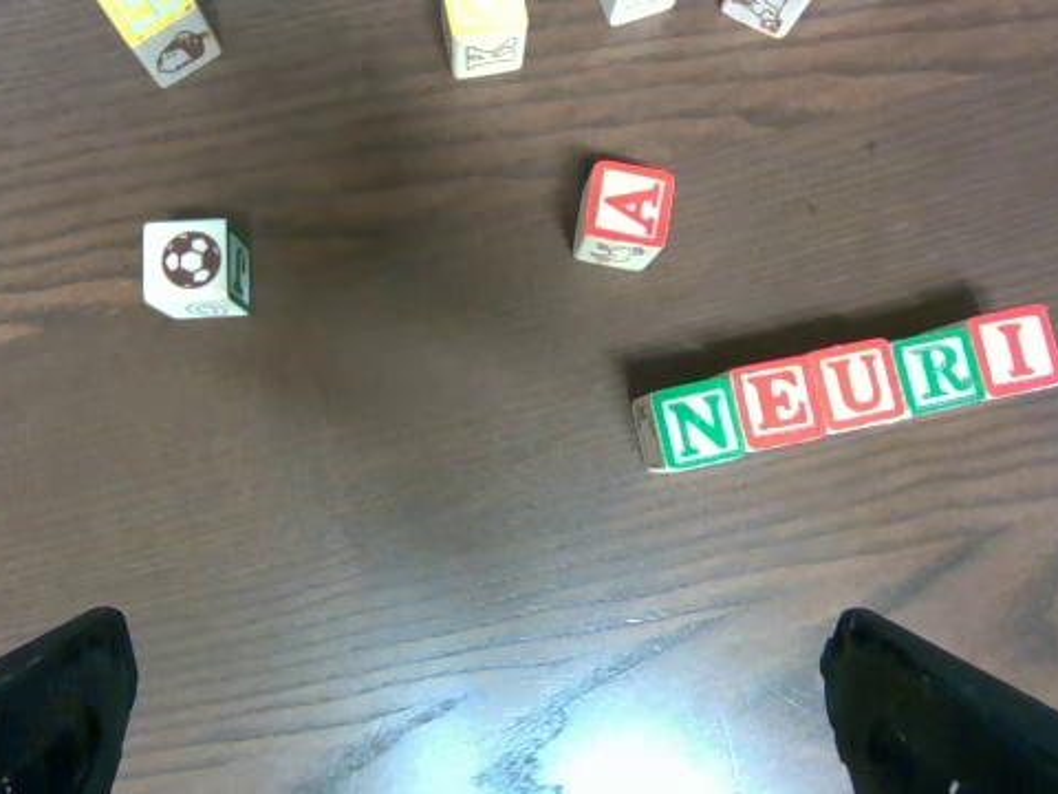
The longest side of the red-and-green cube row NEURI is approximately 15 centimeters.
